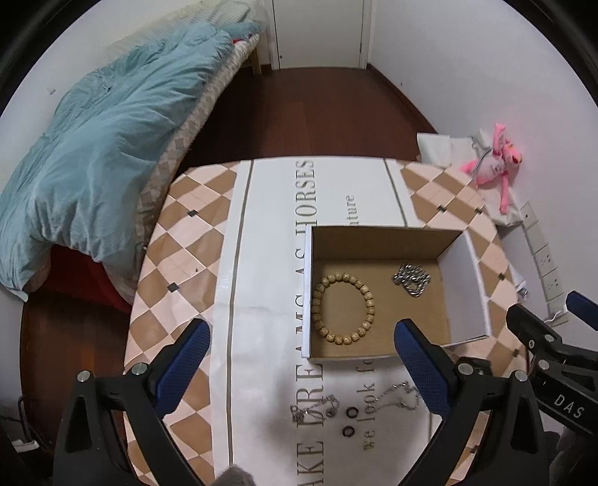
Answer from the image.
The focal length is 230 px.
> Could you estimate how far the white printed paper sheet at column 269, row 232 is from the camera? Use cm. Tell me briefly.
Somewhere near 29.7 centimetres.
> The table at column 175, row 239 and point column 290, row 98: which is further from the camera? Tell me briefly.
Point column 290, row 98, I'd say.
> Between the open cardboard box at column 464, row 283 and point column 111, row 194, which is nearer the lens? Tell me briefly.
It looks like the open cardboard box at column 464, row 283 is nearer.
